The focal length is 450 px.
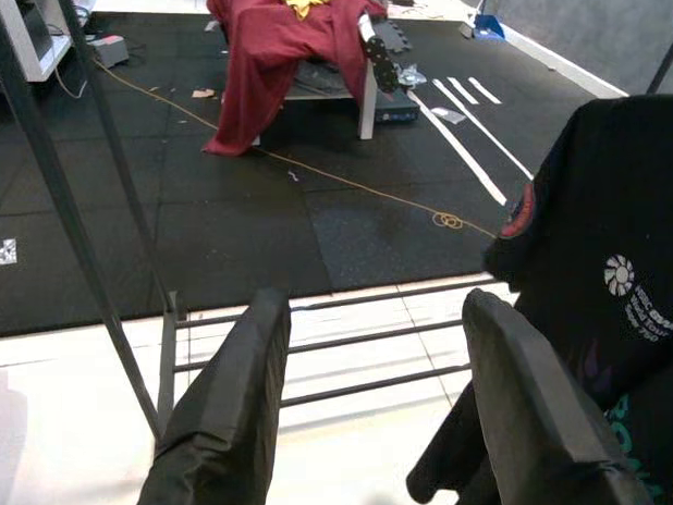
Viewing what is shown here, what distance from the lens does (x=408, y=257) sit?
122.8 centimetres

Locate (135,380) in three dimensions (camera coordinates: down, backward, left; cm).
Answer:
(17.1, -59.1, 26.8)

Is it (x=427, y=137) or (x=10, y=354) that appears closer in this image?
(x=10, y=354)

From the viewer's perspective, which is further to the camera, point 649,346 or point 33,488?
point 33,488

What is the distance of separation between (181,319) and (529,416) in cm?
105.1

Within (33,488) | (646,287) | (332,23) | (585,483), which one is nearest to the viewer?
(585,483)

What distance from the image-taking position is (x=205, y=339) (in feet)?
3.301

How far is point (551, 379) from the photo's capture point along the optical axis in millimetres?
70

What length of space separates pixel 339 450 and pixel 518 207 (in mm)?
602

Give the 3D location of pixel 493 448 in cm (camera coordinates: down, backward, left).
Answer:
(3.7, -8.2, -3.0)

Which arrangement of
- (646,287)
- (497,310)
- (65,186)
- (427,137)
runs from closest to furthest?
1. (497,310)
2. (646,287)
3. (65,186)
4. (427,137)

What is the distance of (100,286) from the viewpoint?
0.546 metres

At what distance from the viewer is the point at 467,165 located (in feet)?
5.290

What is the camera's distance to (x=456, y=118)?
1.888 m

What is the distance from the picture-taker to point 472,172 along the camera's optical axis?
1.577m

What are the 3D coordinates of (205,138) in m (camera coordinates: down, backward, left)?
(-0.420, -1.627, 0.483)

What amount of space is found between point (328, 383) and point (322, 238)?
1.484ft

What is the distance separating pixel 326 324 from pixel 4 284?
0.773 meters

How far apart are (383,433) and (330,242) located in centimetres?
55.9

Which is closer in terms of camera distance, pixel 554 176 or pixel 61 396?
pixel 554 176

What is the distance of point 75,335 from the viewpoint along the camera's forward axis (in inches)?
38.73

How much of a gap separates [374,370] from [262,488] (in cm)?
93.1

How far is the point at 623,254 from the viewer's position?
1.154ft
